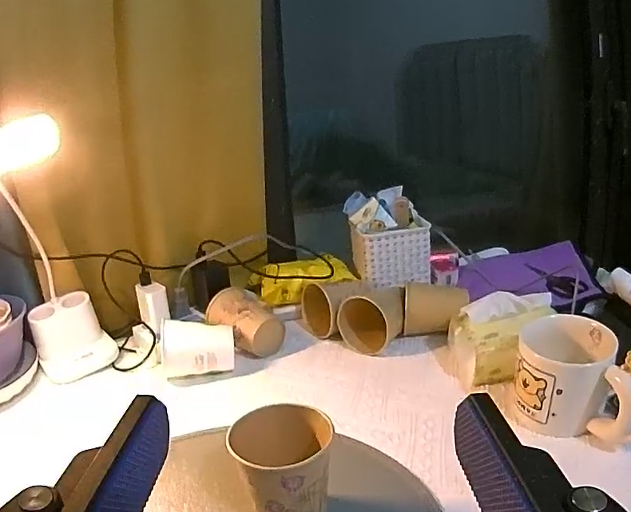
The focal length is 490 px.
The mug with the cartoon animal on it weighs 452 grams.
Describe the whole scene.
A table with a white cover stands in front of a yellow curtain and a dark window. Several paper cups lie on their sides near cables, a woven basket and a pack of tissues, with a mug on the right. In the foreground, a paper cup stands upright on a round surface between two gripper fingers.
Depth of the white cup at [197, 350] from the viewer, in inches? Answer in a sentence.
The white cup at [197, 350] lies at roughly 21.2 inches from the camera.
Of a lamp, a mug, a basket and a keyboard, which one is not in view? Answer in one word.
Keyboard
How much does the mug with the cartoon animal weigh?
452 grams
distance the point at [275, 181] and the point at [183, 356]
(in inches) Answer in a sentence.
As the crow flies, the point at [275, 181] to the point at [183, 356] is 12.7 inches.
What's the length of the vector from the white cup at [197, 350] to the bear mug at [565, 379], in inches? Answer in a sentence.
The 3D distance between the white cup at [197, 350] and the bear mug at [565, 379] comes to 15.1 inches.
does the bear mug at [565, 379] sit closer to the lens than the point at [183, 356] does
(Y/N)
Y
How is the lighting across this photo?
A bright lamp on the left lights the table warmly, while the window behind is dark.
